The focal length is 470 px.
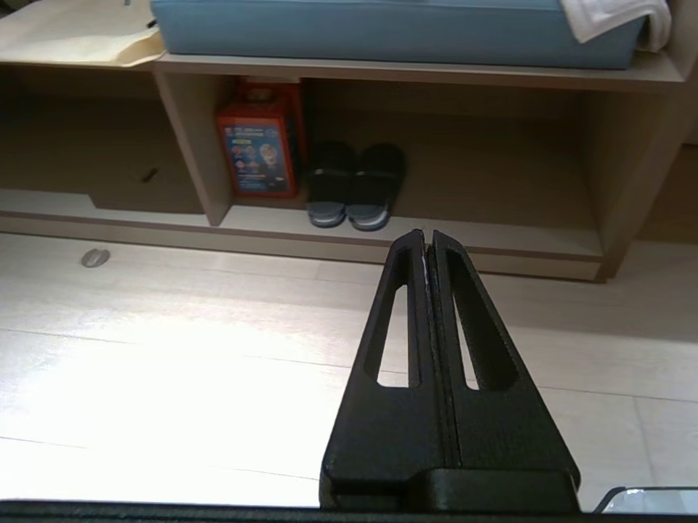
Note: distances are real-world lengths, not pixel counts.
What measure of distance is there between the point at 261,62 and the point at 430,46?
25.9cm

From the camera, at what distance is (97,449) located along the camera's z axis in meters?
0.778

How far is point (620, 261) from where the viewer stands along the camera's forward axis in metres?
0.879

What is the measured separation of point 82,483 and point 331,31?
77.4cm

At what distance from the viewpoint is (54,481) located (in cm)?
74.7

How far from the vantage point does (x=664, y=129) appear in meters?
0.684

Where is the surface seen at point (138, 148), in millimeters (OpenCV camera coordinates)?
(-526, -285, 1237)

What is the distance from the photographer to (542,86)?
0.670 m

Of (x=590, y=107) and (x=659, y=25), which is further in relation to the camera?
(x=590, y=107)

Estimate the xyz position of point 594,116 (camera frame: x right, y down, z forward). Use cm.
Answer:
(53.4, -31.5, 98.9)

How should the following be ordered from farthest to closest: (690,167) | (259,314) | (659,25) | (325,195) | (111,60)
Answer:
(690,167) > (325,195) > (259,314) > (111,60) > (659,25)

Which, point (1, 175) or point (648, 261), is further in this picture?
point (1, 175)

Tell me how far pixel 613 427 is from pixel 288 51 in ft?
2.583

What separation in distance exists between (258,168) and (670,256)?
2.936 feet

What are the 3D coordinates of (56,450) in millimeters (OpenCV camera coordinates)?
(-463, 302, 782)

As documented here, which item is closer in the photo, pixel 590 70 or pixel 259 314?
pixel 590 70

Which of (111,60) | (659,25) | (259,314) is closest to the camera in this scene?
(659,25)

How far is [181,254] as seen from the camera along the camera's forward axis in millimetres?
1066

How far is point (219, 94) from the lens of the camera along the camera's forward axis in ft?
3.126

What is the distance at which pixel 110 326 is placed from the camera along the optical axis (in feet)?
3.106

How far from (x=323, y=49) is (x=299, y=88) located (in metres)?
0.317

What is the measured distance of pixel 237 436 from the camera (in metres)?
0.778

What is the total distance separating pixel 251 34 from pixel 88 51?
254 mm
